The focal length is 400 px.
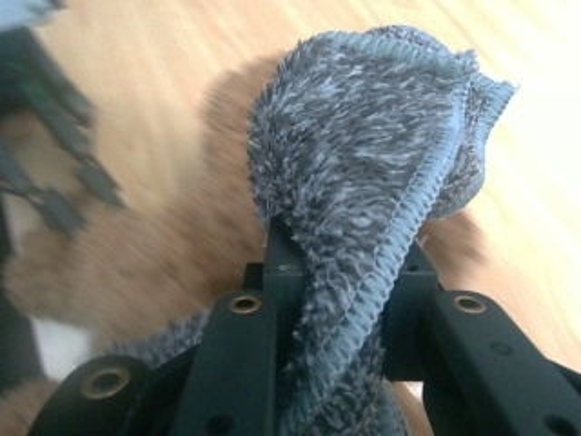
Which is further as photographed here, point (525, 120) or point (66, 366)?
point (525, 120)

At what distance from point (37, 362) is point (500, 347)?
0.278 metres

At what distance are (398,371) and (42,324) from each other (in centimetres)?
25.8

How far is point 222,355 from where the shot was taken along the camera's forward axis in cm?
6.0

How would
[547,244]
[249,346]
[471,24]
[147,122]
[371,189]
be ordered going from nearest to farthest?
[249,346] < [371,189] < [547,244] < [147,122] < [471,24]

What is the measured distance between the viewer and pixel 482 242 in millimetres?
292

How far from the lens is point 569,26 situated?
15.50 inches

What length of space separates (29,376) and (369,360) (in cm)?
25.4

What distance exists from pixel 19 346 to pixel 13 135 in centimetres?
16.7

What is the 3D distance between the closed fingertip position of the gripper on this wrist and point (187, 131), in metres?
0.245

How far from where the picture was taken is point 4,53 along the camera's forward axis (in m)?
0.193

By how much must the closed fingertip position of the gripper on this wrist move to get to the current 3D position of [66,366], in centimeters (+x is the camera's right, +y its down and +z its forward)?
(-15.1, 8.6, 13.6)

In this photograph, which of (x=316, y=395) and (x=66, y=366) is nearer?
(x=316, y=395)

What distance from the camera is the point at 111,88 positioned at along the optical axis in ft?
1.121

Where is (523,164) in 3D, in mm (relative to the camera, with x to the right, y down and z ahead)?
(193, -44, 322)

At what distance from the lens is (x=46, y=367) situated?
0.811 ft

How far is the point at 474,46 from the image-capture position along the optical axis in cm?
37.6

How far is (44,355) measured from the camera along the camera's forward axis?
0.250 m

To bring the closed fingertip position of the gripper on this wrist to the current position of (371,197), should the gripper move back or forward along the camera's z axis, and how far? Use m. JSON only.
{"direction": "back", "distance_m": 0.030}

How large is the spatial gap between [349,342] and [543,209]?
30.0 cm

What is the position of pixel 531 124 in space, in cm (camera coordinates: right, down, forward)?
(21.1, -8.2, 33.9)

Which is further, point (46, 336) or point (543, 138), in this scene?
point (543, 138)

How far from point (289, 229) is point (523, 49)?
40.0cm

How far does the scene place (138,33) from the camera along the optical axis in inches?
14.52

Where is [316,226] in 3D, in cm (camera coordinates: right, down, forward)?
(0.6, 0.2, 8.5)

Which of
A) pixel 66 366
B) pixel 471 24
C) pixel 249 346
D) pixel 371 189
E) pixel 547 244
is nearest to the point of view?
pixel 249 346

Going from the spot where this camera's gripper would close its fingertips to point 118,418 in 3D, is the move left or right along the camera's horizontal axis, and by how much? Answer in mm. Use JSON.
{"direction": "left", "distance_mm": 33}
